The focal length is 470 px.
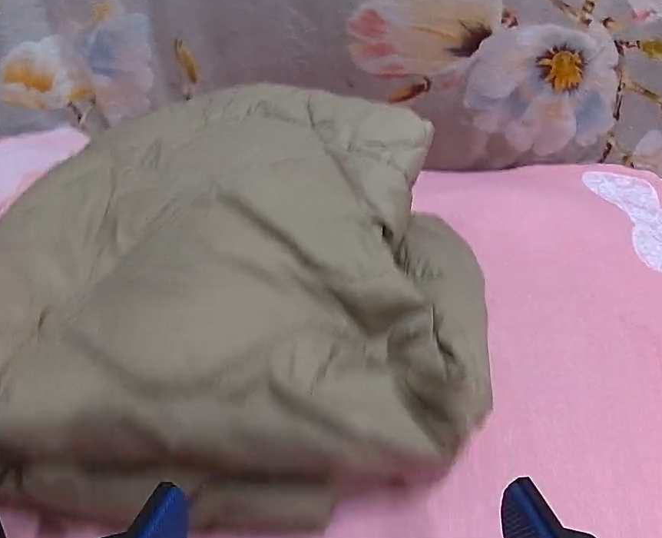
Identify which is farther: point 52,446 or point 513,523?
point 52,446

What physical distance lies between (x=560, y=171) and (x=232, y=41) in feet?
1.511

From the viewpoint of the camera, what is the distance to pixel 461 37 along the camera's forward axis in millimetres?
501

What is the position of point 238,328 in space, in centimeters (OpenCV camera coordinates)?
(-3.1, 1.9, 15.5)

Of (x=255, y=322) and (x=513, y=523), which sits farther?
(x=255, y=322)

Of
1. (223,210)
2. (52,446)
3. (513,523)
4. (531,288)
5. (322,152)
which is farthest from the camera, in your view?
(531,288)

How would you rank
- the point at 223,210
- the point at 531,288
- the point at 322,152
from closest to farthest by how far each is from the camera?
1. the point at 223,210
2. the point at 322,152
3. the point at 531,288

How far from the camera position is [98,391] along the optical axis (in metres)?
0.136

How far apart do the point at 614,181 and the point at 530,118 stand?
144 mm

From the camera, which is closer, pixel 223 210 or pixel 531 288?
pixel 223 210

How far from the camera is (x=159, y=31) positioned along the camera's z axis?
1.830 feet

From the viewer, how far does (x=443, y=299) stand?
20.5 cm

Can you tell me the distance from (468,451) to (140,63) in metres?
0.640

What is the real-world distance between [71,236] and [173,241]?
0.061m

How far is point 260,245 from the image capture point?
179 mm

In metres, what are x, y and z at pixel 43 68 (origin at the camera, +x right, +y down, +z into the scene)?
(-0.438, -0.334, 0.597)

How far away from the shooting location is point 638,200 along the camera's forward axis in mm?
519

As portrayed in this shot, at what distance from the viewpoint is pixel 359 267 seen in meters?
0.192

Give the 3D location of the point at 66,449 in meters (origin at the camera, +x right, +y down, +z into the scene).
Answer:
(-0.092, 0.057, 0.137)

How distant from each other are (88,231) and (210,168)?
64 millimetres

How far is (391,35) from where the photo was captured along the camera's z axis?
0.511m

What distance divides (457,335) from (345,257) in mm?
54

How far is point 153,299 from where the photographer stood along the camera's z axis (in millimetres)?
157
